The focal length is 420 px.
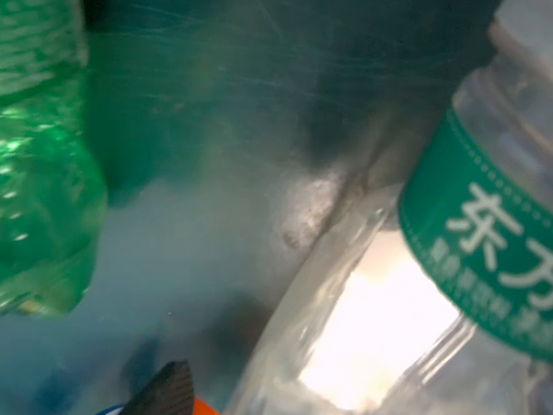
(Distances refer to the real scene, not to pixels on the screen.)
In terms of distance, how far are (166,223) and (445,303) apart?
104 millimetres

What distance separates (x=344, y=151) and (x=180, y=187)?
0.057m

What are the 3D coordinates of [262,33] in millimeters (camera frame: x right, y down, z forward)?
(-3, -39, 96)

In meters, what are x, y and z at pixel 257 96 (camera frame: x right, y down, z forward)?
(-0.004, -0.027, 0.106)

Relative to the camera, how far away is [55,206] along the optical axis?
11.5 cm

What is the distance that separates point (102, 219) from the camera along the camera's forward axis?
135 millimetres

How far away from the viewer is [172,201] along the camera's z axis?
14.2 centimetres

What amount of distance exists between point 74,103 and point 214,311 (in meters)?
0.087

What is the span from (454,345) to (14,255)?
0.099 m

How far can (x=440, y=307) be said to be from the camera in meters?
0.069

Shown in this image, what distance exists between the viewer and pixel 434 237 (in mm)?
68

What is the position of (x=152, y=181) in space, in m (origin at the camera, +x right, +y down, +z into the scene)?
(-0.038, -0.009, 0.141)

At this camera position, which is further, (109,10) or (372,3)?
(109,10)

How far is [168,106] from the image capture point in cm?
12.1

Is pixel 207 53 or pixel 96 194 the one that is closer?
pixel 207 53

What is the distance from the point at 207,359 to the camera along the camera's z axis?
0.611 feet

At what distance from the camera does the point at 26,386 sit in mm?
284

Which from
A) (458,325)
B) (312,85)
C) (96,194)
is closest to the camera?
(458,325)

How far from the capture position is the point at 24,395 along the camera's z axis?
29.5 cm

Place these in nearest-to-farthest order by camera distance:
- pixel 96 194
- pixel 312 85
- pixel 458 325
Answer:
pixel 458 325 < pixel 312 85 < pixel 96 194

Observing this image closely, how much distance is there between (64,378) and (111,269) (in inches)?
4.23

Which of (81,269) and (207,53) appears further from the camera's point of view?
(81,269)
